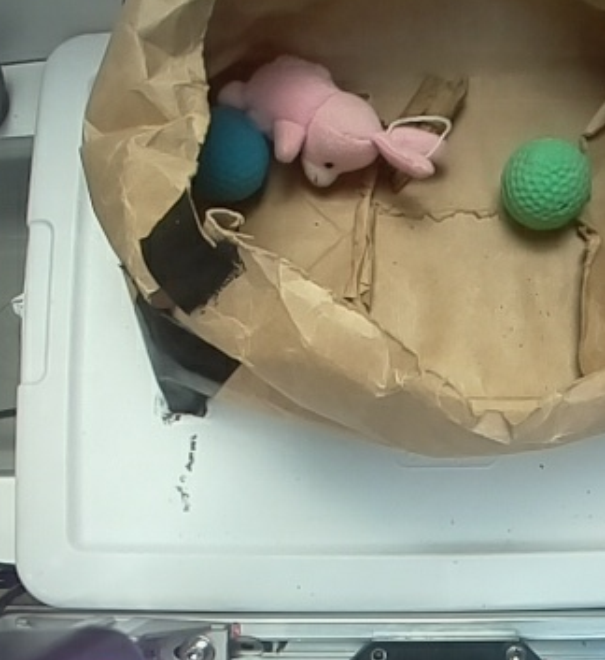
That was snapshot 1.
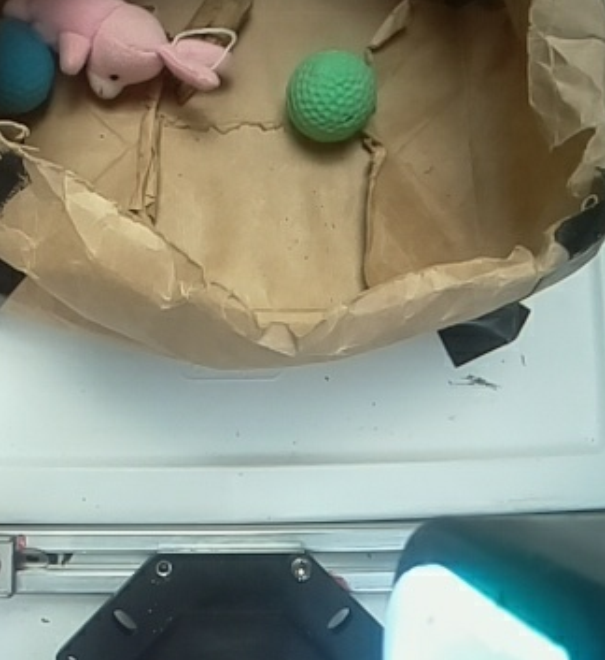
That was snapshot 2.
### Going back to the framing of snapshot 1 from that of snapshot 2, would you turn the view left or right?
left

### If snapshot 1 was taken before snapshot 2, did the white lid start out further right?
yes

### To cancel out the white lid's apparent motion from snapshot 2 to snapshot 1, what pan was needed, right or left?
right

